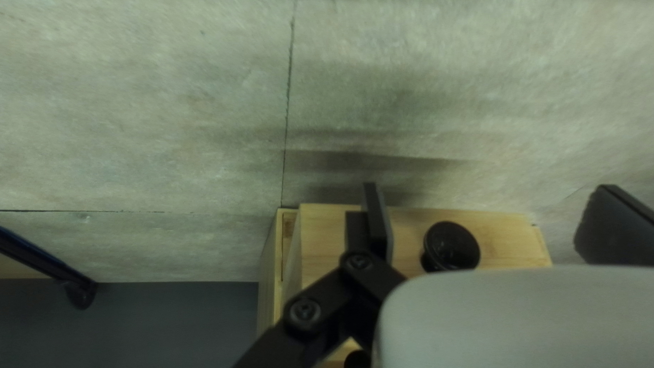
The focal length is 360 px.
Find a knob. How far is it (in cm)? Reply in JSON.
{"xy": [453, 245], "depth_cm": 19.2}
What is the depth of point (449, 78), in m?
0.23
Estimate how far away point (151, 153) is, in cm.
29.0
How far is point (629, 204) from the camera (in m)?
0.13
